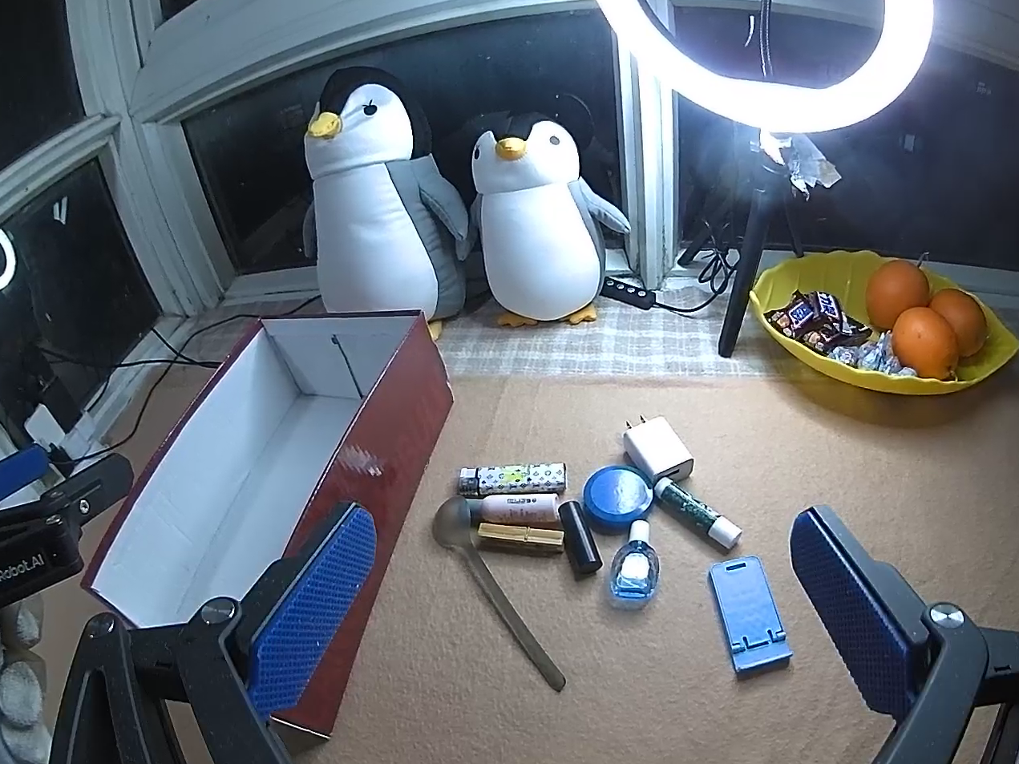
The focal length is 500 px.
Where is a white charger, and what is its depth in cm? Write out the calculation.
Pixel: (652, 445)
Edge pixels: (637, 424), (677, 480)
Span in pixels = sqrt((677 - 637)^2 + (480 - 424)^2) = 69 px
Physical span: about 5.2 cm
Depth = focal length * physical span / span in pixels = 500 * 5.2 / 69 = 37.7 cm
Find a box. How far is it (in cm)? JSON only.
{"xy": [318, 413], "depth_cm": 43.8}
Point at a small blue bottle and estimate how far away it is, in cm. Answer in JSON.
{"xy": [634, 568], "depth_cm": 28.9}
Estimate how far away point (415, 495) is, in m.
0.362
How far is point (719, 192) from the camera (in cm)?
46.1
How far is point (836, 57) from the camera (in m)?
0.385
